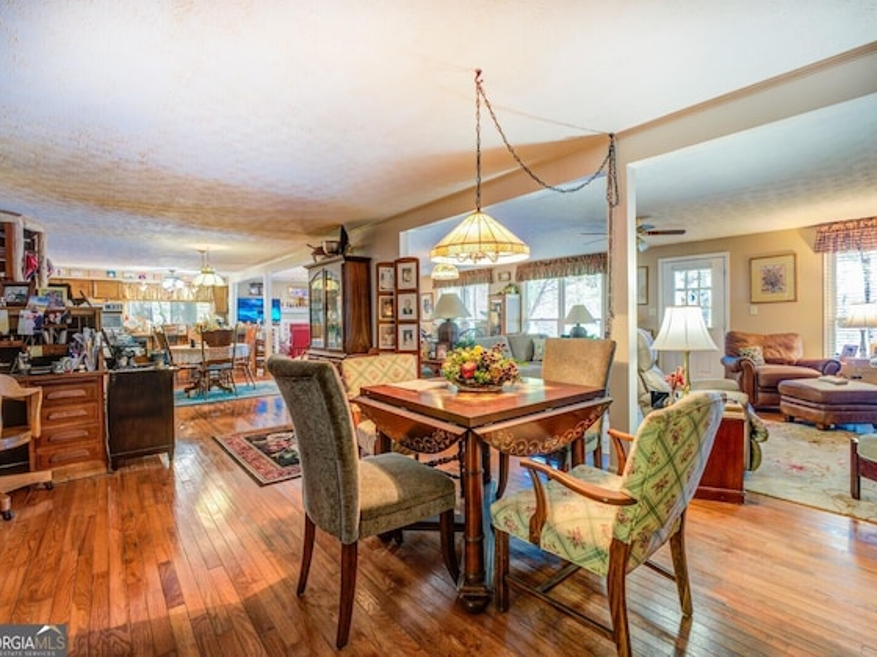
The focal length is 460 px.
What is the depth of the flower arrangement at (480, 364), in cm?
233.4
